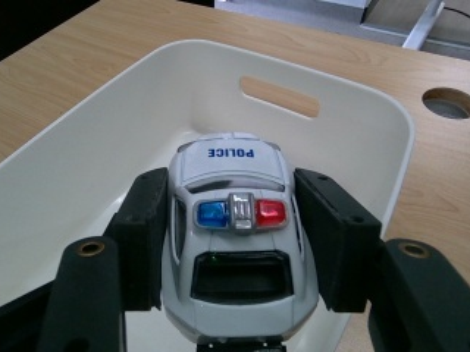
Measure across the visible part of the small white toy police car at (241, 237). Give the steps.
Physical size ≈ 3.7 cm
Endpoints: (166, 240), (304, 235)
Size in the image = √((304 - 166)² + (240 - 235)²) = 138 px
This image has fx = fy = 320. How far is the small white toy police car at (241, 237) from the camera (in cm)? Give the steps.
Depth = focal length × physical size / size in the image = 320 × 3.7 / 138 = 8.6 cm
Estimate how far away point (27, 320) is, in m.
0.064
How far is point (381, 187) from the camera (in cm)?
20.3
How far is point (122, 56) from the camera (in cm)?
44.1
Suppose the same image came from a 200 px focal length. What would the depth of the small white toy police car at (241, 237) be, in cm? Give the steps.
Depth = focal length × physical size / size in the image = 200 × 3.7 / 138 = 5.4 cm
